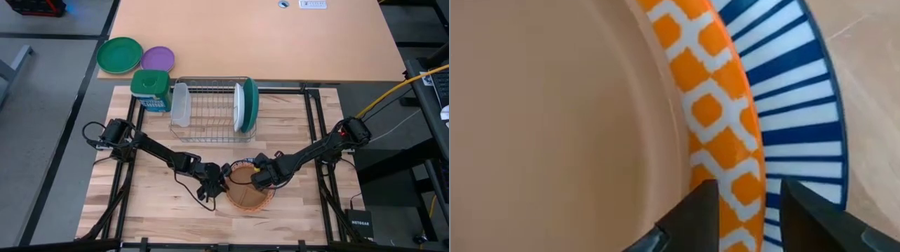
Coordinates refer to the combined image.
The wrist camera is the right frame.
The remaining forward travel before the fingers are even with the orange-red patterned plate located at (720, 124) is 11 mm.
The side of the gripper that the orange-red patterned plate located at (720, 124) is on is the left.
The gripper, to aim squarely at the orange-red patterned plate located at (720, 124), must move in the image up.
